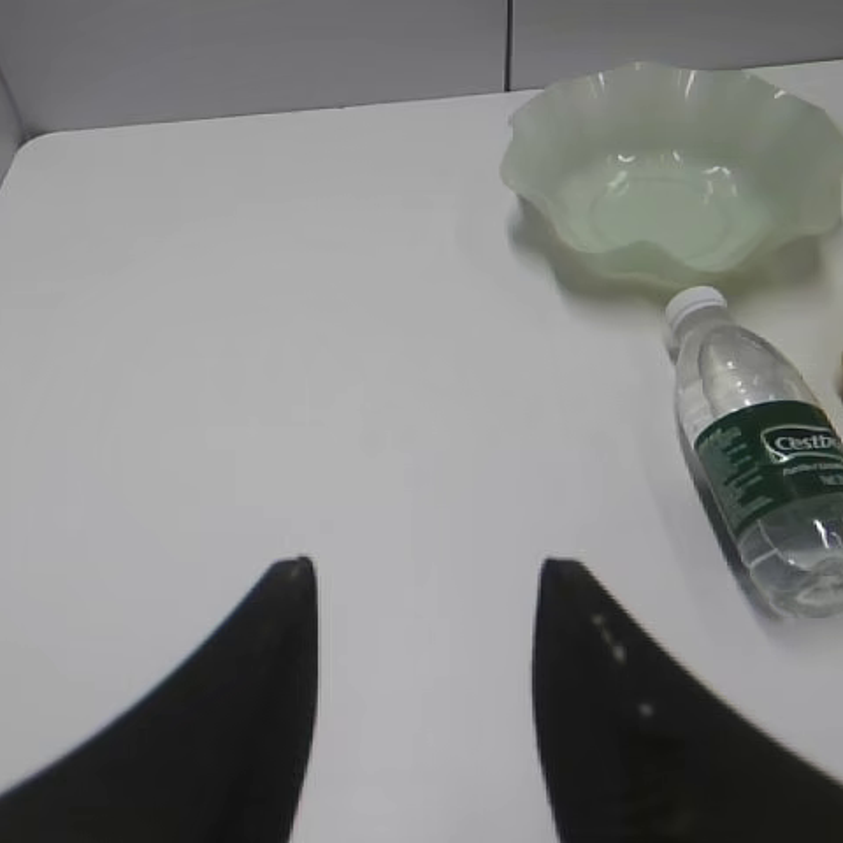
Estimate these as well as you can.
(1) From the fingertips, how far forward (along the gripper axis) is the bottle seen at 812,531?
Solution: Around 19.9cm forward.
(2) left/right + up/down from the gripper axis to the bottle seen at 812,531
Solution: The in-plane displacement from the gripper axis to the bottle seen at 812,531 amounts to 15.5cm to the right and 9.8cm down.
